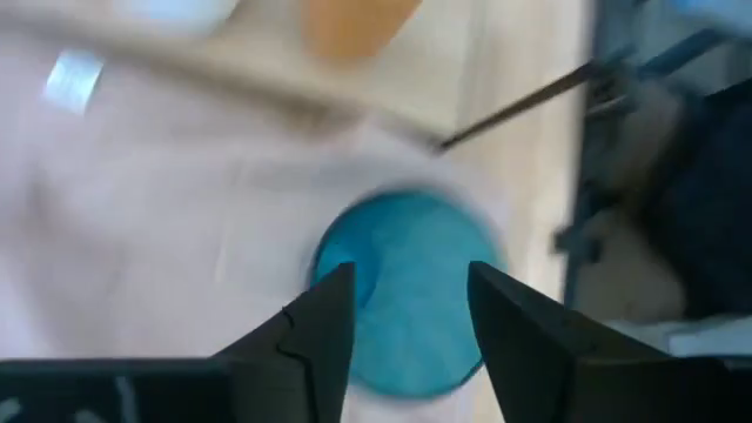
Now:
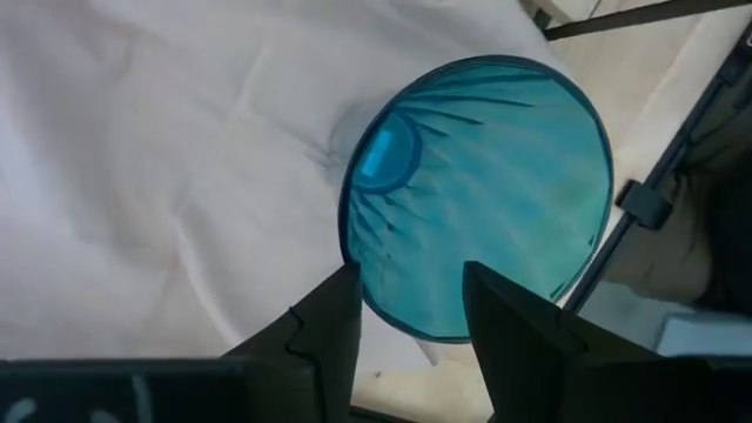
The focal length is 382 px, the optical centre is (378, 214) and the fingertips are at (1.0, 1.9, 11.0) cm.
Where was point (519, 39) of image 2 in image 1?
[416, 163]
